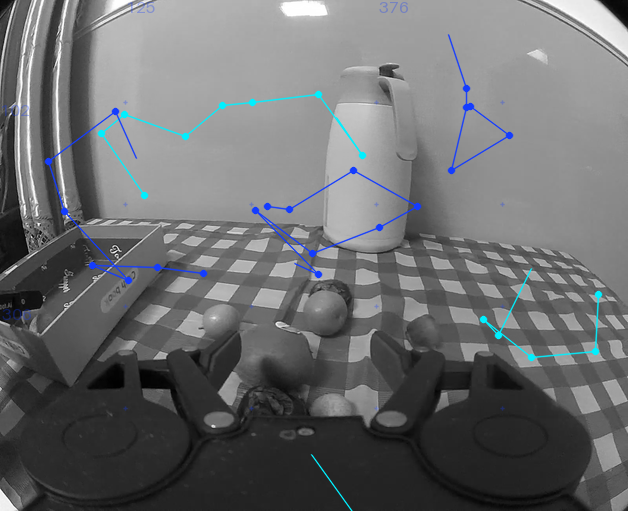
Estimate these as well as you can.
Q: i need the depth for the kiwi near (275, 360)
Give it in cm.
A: ~18.4cm.
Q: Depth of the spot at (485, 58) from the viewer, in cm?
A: ~35.3cm.
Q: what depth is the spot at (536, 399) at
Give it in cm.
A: ~5.2cm.
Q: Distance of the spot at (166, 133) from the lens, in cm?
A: ~52.0cm.
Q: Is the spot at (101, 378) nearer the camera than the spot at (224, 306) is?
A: Yes.
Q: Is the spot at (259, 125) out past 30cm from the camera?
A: Yes.
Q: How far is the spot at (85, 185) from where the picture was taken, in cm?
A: ~59.8cm.
